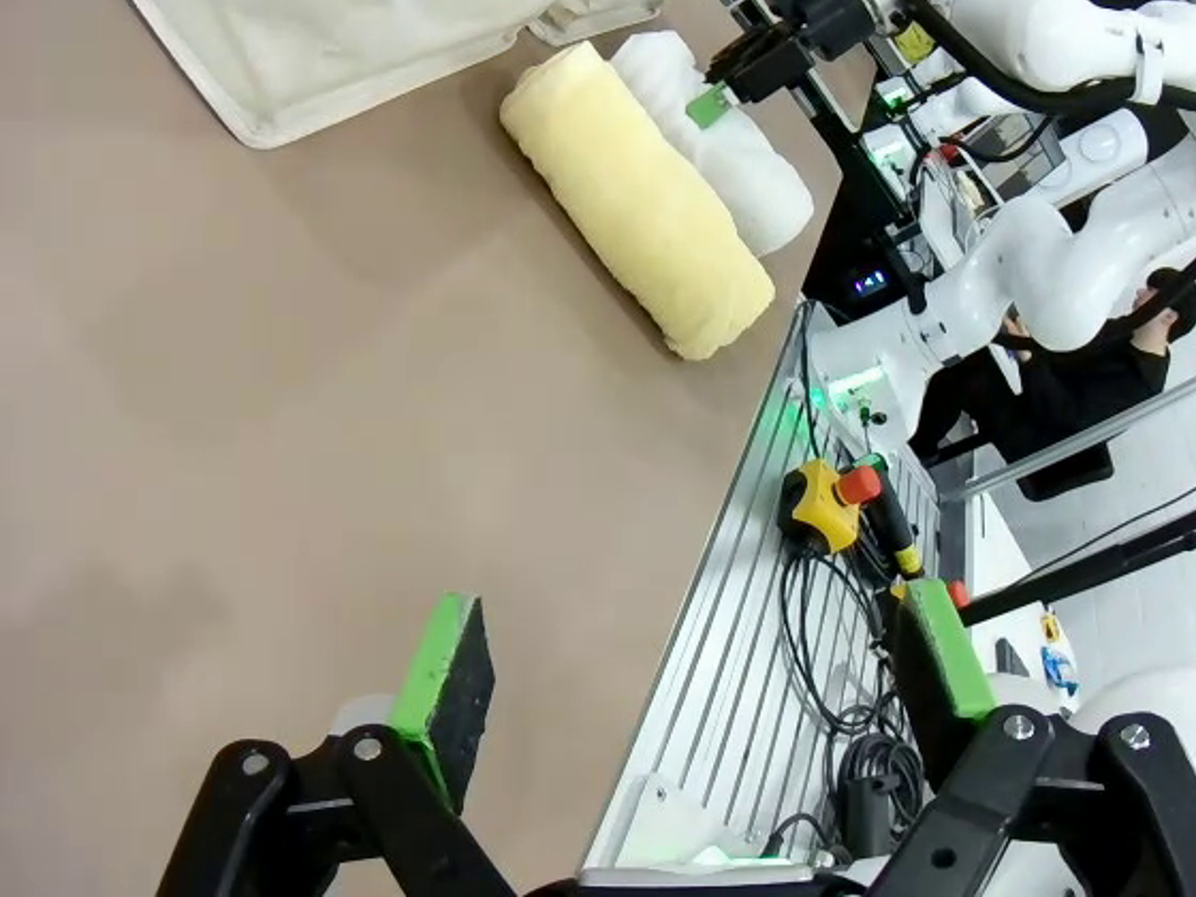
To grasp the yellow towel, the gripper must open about 0.08 m.
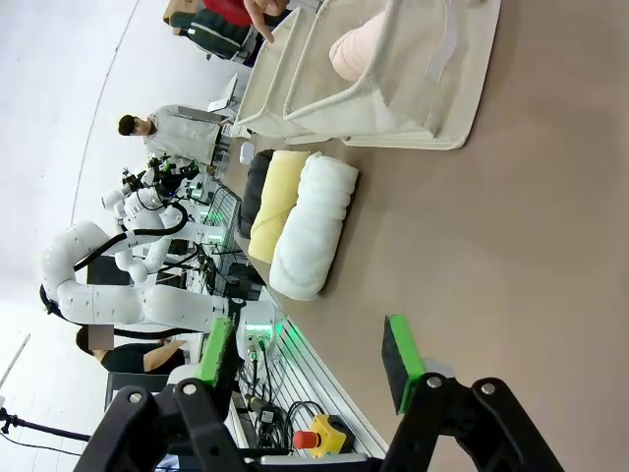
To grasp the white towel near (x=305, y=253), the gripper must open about 0.08 m.
